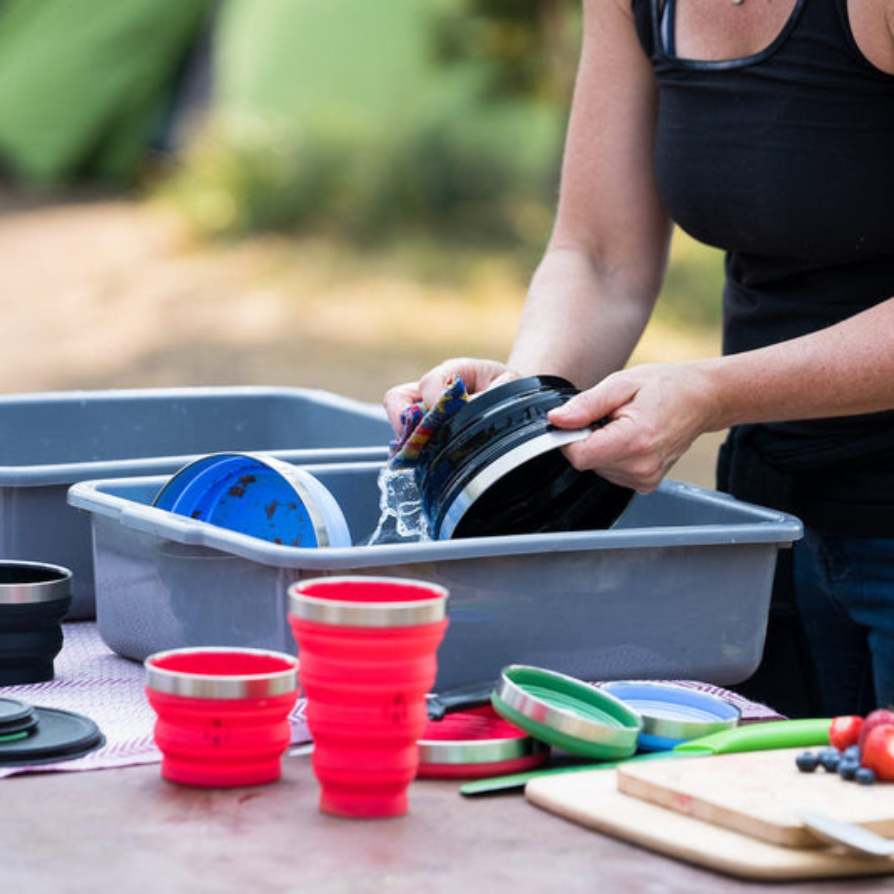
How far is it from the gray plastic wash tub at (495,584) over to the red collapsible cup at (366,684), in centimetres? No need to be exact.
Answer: about 27 cm
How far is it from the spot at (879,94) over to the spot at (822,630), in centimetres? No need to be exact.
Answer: about 47 cm
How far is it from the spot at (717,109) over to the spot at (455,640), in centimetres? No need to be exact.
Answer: about 55 cm
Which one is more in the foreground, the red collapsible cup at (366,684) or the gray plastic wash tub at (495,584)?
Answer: the red collapsible cup
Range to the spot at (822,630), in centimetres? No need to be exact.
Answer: about 227 cm
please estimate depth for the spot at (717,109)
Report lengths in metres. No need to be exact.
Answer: about 2.14 m
